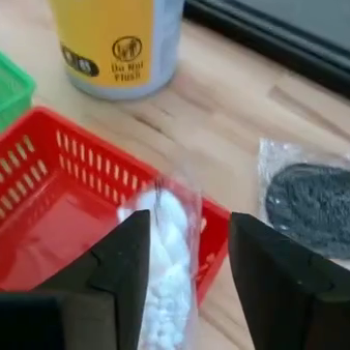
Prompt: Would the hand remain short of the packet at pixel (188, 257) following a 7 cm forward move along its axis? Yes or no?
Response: No.

